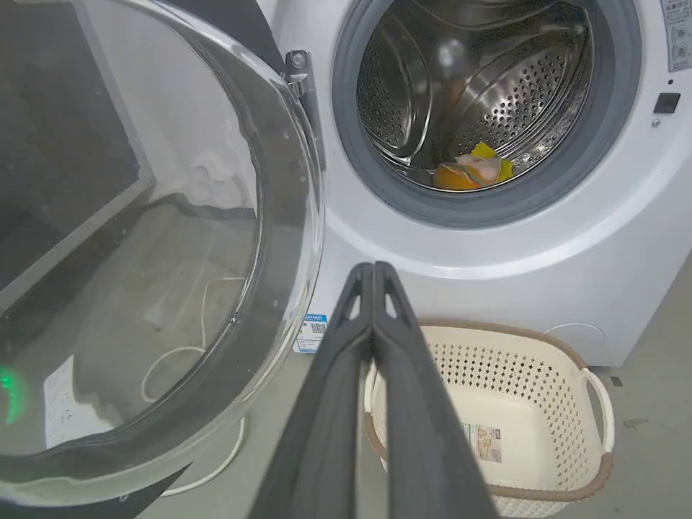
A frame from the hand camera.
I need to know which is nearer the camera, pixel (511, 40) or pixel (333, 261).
pixel (333, 261)

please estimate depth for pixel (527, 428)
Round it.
56 cm

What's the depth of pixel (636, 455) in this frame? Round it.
51 cm

